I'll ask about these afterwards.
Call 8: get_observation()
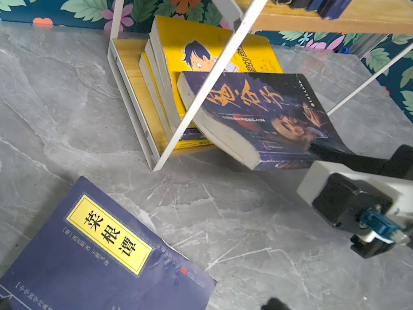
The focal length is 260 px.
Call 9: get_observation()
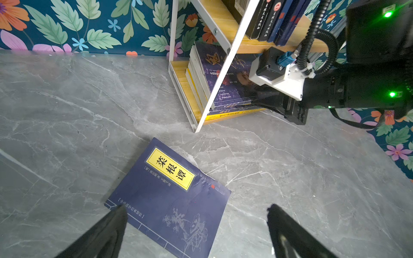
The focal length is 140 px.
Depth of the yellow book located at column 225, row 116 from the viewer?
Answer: 34.6 centimetres
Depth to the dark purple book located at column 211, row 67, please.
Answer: 31.6 centimetres
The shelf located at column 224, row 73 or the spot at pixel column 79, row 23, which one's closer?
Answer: the shelf located at column 224, row 73
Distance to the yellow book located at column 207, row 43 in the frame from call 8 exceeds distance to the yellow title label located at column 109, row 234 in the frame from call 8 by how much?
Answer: 12.9 centimetres
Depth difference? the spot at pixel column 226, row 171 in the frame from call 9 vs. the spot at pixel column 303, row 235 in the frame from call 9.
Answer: 25.7 centimetres
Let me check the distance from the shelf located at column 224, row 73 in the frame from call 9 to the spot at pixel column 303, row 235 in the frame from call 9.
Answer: 18.8 centimetres
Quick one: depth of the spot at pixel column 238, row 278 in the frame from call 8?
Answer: 31.5 centimetres
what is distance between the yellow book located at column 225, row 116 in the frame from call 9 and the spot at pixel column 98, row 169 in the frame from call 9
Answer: 27.8 centimetres
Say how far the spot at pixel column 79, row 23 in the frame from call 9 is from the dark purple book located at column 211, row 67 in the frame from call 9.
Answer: 33.6 centimetres
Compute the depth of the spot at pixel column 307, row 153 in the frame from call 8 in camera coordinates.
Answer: 30.4 centimetres
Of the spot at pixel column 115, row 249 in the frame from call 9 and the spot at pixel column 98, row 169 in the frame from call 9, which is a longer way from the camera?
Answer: the spot at pixel column 98, row 169 in the frame from call 9
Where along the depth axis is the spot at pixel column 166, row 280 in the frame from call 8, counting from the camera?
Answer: 25.8 centimetres
